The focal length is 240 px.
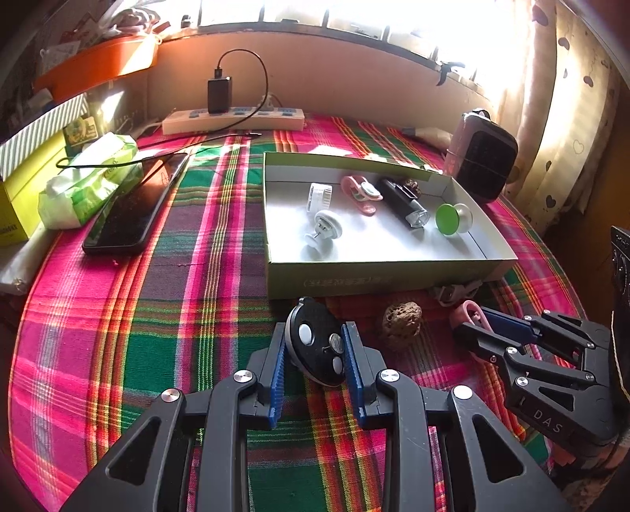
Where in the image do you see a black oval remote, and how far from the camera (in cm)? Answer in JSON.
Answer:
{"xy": [317, 342], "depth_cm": 10.8}

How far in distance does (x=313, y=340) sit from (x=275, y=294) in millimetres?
50

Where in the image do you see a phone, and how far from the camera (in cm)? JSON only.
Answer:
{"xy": [134, 206], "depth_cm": 18.0}

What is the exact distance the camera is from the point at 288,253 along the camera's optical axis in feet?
0.59

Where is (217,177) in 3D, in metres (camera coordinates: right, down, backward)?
(-0.107, -0.100, -0.239)

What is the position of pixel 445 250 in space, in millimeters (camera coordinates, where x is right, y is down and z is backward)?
(132, -18, -219)

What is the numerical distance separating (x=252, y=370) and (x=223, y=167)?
0.811ft

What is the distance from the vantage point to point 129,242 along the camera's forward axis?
0.498 ft

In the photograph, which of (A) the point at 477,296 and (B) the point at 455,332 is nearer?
(B) the point at 455,332

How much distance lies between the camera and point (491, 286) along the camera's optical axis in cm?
20.2

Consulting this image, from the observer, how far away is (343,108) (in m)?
0.47

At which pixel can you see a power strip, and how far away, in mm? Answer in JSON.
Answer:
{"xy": [232, 118], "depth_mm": 329}

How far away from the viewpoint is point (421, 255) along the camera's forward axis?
0.21 metres

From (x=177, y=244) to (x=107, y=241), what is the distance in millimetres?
69

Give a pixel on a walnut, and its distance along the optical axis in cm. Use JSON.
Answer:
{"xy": [401, 323], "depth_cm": 12.9}

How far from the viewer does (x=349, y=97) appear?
1.487 feet

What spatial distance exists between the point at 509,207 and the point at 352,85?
431 millimetres

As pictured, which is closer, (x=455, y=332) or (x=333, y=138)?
(x=455, y=332)

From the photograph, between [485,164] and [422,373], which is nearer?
[422,373]

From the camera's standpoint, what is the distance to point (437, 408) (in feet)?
0.21

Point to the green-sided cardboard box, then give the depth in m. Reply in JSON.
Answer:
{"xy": [378, 273], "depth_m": 0.149}

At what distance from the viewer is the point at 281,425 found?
10.7 cm
